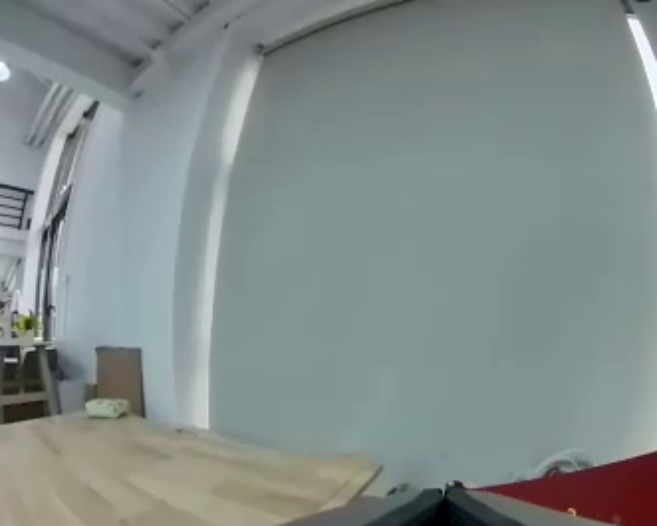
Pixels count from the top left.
> Check whether the distance from the camera to the surface at <245, 175> is below 0.8 m. Answer yes or no.
No.
> Find the real distance, not the image one, between the surface at <582, 211> and the surface at <245, 175>.
1.327 m.
> How much is the distance from the surface at <451, 207> to the surface at <219, 211>?
1.008 m.
> the depth at the surface at <582, 211>?
0.666 m.
> Tell me if the surface at <620, 276> is farther away than the surface at <602, 139>. Answer yes or no.
No.
> So is the surface at <219, 211> further from the camera than 2 m, would you say? Answer yes or no.
No.
